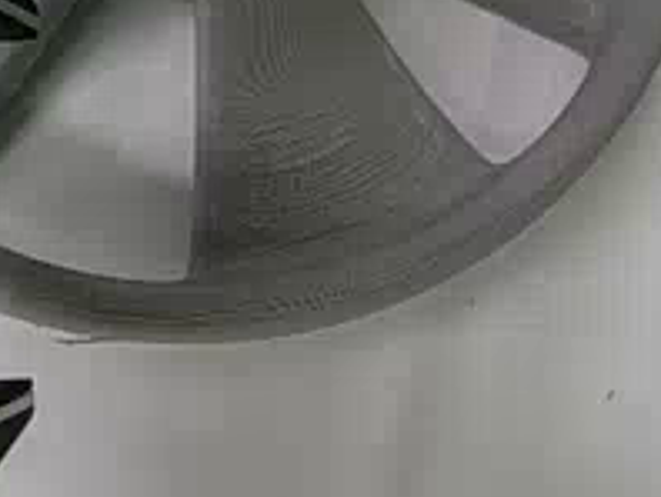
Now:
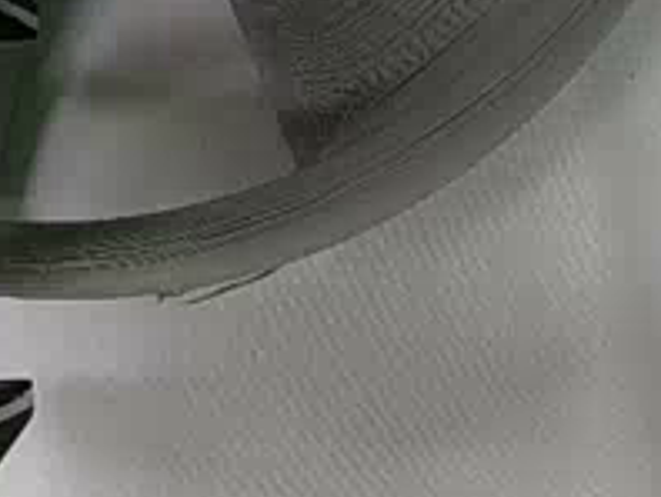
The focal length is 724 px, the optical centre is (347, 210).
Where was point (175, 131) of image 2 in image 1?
[111, 196]
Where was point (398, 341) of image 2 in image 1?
[211, 429]
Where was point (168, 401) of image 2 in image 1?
hidden
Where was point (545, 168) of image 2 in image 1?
[379, 343]
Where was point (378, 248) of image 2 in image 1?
[228, 351]
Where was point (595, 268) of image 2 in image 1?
[383, 434]
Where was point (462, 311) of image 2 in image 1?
[269, 426]
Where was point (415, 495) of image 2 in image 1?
out of view
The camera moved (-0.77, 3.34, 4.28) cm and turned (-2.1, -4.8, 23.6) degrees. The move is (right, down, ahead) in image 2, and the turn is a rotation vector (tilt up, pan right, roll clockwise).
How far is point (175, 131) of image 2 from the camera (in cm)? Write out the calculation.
Match in image 1: (111, 196)
Lens distortion: small
With the camera's turn undone = (111, 196) rotated by (2.1, 4.8, -23.6) degrees = (183, 252)
Shift in y = 252 - 131 = 121 px
Pixels from centre = 252 - 210 = 42 px
Depth = (focal length × move down - pixels from centre × move ahead) / shift = (724 × 3.34 - 42 × 4.28) / 121 = (2418.16 - 179.76) / 121 = 2238.4 / 121 = 18.5 cm
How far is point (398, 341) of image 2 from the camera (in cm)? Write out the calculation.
Match in image 1: (211, 429)
Lens distortion: small
With the camera's turn undone = (211, 429) rotated by (2.1, 4.8, -23.6) degrees = (364, 423)
Shift in y = 423 - 341 = 82 px
Pixels from centre = 423 - 210 = 213 px
Depth = (focal length × move down - pixels from centre × move ahead) / shift = (724 × 3.34 - 213 × 4.28) / 82 = (2418.16 - 911.64) / 82 = 1506.52 / 82 = 18.4 cm
